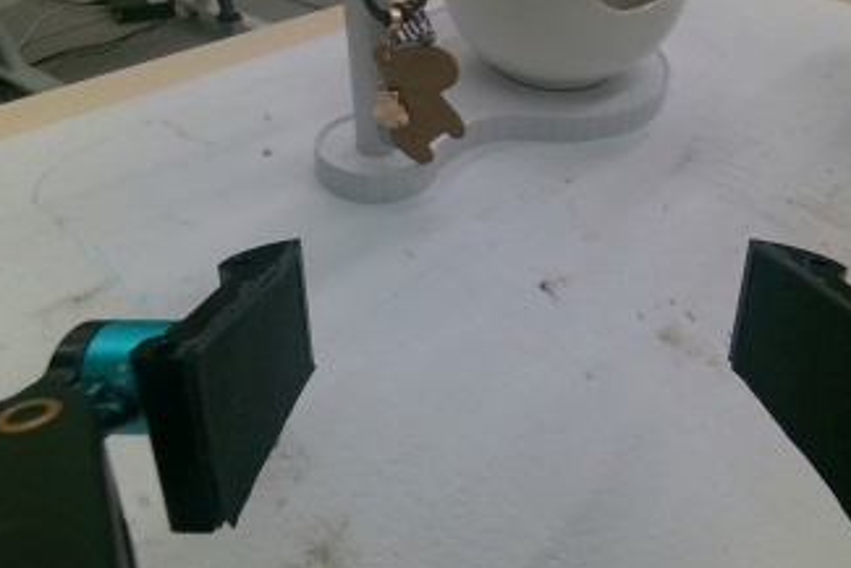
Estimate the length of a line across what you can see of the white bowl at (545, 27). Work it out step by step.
Physical size ≈ 11.3 cm
Edge pixels: (454, 20), (674, 20)
Size in pixels = 674 - 454 = 220 px
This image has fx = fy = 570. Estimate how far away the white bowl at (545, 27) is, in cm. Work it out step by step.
Depth = focal length · physical size / size in pixels = 570 · 11.3 / 220 = 29.3 cm
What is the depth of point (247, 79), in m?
0.34
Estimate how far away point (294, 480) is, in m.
0.17
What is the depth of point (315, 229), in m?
0.25
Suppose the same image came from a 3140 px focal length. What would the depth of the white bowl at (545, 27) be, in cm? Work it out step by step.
Depth = focal length · physical size / size in pixels = 3140 · 11.3 / 220 = 161.3 cm
